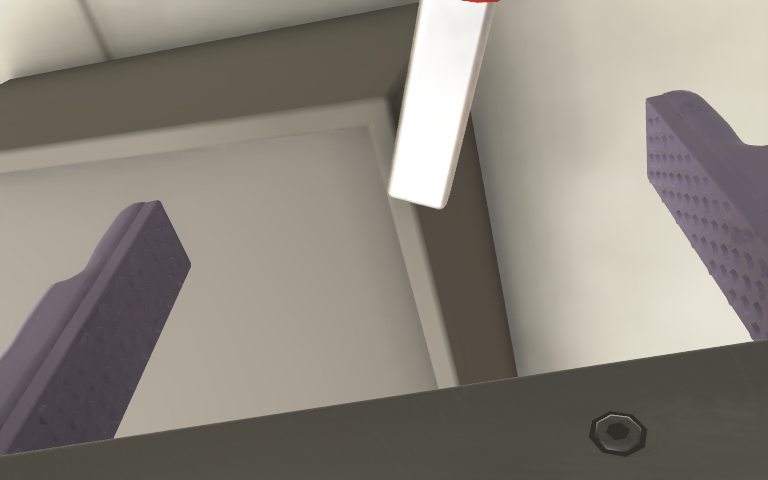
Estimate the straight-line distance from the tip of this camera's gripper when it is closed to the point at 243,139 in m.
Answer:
0.058

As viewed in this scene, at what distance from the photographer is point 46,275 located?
0.862 ft

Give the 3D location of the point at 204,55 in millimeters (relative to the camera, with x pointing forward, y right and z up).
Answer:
(260, -71, 73)

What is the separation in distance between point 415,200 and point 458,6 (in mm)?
50

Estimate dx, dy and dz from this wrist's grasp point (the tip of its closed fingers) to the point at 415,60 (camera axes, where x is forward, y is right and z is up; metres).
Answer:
(-0.003, 0.004, 0.029)

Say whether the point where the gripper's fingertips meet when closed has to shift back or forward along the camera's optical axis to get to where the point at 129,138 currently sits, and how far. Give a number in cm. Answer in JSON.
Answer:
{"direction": "forward", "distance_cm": 4.4}

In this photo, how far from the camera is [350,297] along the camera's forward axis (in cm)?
30.3

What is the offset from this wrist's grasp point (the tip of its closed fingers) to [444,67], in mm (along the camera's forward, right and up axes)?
(-4, 10, 27)

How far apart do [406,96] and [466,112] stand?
1.5 centimetres

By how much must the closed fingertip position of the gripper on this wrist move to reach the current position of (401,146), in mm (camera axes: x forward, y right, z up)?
(10, 1, 11)

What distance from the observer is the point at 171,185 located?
10.16 inches

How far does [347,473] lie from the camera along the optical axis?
0.061 m

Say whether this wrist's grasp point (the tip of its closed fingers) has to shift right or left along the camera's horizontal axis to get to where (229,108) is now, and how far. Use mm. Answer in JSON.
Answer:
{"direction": "left", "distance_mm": 49}

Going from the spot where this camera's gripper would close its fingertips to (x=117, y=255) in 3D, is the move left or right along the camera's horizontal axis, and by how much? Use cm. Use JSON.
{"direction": "left", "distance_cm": 5.8}

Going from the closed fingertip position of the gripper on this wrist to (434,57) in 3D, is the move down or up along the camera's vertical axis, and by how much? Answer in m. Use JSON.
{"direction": "up", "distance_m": 0.029}

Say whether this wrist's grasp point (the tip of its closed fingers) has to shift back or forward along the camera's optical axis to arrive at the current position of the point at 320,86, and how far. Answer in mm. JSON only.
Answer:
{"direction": "forward", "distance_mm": 37}

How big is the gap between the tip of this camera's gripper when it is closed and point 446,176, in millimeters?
17

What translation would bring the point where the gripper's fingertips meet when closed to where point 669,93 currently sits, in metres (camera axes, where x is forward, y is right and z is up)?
(-0.017, 0.055, 0.018)

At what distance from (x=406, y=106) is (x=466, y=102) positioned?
0.56 inches

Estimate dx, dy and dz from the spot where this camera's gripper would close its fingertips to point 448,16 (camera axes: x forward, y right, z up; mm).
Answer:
(-11, 10, 36)
